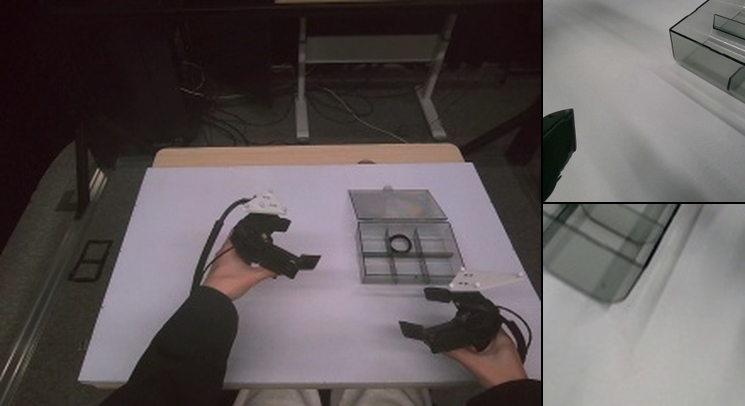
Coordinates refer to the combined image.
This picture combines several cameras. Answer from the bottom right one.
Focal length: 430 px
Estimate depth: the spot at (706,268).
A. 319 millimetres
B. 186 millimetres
A.
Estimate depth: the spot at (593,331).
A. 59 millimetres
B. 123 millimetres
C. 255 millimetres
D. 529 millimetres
C.
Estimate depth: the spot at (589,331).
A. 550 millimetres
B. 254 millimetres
B.
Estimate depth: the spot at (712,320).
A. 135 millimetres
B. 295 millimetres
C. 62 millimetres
B.
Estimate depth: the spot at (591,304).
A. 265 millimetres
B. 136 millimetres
A.
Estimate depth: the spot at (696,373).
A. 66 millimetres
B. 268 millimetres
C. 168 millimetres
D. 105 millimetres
B.
